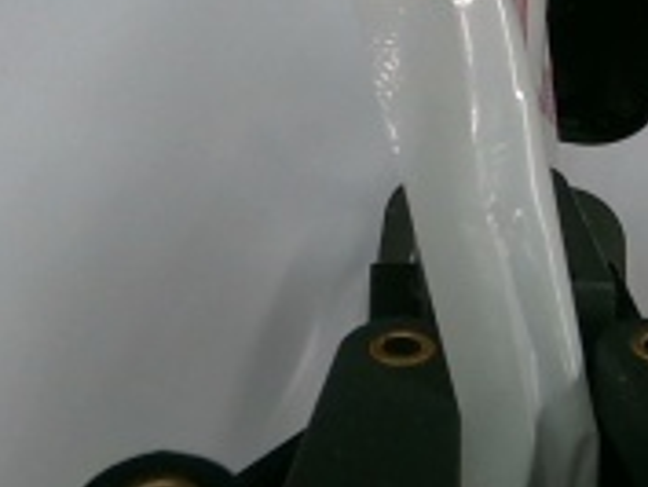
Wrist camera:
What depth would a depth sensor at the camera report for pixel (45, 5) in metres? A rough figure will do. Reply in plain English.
0.36 meters.

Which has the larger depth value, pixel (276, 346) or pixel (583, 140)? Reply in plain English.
pixel (276, 346)

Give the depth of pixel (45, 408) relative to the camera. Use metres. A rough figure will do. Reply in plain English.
Roughly 0.30 meters.

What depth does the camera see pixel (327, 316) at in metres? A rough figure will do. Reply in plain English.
Maybe 0.31 meters.

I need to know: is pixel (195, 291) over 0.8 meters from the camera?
No.

